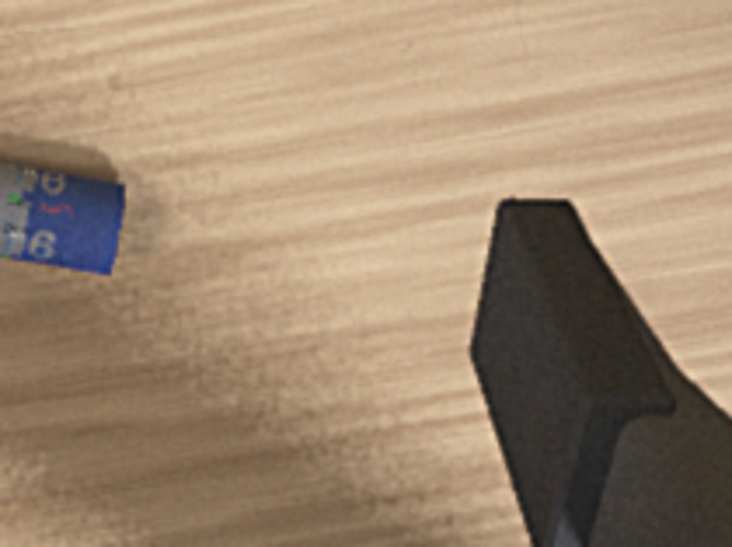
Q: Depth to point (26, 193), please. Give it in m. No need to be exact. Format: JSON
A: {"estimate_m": 0.33}
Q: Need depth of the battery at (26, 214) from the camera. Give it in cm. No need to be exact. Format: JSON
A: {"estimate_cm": 33}
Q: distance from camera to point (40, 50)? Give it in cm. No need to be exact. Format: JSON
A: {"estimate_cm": 32}
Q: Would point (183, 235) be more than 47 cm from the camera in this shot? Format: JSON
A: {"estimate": false}
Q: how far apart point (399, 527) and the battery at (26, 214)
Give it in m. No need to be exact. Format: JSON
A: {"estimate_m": 0.18}
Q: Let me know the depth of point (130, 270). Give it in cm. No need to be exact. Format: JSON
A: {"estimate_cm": 37}
